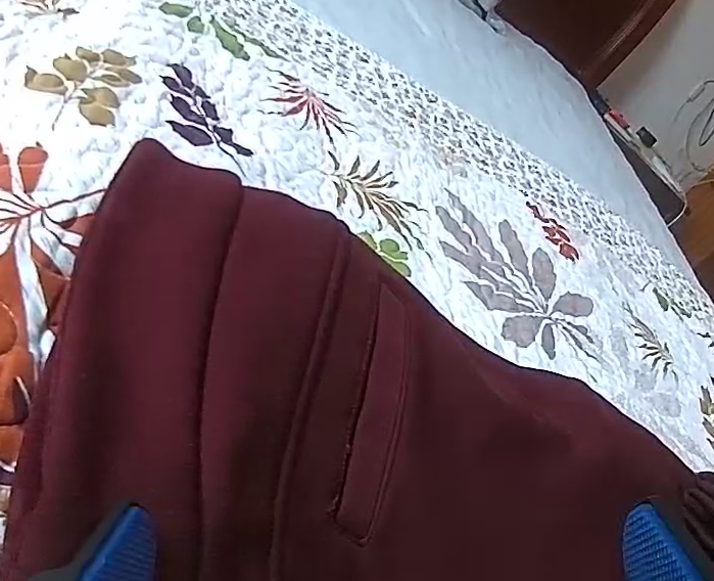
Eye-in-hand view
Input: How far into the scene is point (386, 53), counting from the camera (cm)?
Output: I'd say 75.8 centimeters.
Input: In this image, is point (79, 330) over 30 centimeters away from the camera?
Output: no
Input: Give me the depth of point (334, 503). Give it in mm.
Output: About 185 millimeters.
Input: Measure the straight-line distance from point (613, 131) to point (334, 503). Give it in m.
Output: It comes to 1.950 meters.
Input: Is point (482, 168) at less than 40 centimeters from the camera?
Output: no
